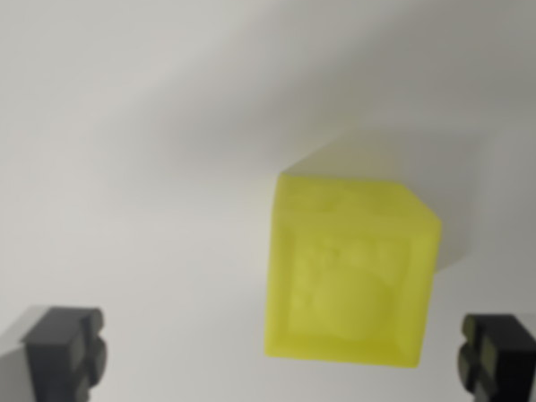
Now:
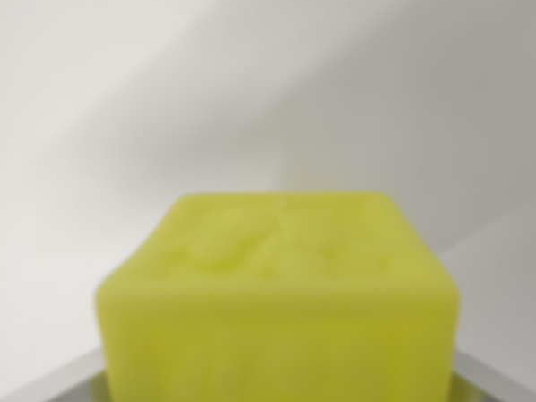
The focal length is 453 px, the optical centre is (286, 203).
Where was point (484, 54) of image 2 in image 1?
[505, 103]
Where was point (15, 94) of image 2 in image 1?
[135, 109]
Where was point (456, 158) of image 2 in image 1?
[477, 182]
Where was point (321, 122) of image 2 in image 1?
[373, 147]
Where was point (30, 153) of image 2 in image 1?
[140, 156]
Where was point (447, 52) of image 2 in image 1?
[477, 100]
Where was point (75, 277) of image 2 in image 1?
[162, 257]
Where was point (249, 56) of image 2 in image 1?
[322, 93]
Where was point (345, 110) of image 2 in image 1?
[393, 139]
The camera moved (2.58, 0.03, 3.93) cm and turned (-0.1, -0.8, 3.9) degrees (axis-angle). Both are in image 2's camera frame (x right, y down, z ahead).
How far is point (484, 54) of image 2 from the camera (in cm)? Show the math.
Same point in image 1: (505, 103)
Lens distortion: small
With the camera's turn undone = (505, 103) rotated by (0.1, 0.8, -3.9) degrees = (506, 87)
Shift in y = 87 − 54 = 33 px
Pixels from centre = 87 − 203 = -116 px
Depth = (focal length × move down − pixels from centre × move ahead) ÷ shift = (453 × 0.03 − (-116) × 3.93) ÷ 33 = (13.59 − (-455.88)) ÷ 33 = 469.47 ÷ 33 = 14.2 cm
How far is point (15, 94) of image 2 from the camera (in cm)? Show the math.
Same point in image 1: (135, 109)
Lens distortion: small
With the camera's turn undone = (135, 109) rotated by (0.1, 0.8, -3.9) degrees = (136, 119)
Shift in x = 136 − 15 = 121 px
Pixels from centre = 136 − 286 = -150 px
Depth = (focal length × move right − pixels from centre × move ahead) ÷ shift = (453 × 2.58 − (-150) × 3.93) ÷ 121 = (1168.74 − (-589.5)) ÷ 121 = 1758.24 ÷ 121 = 14.5 cm
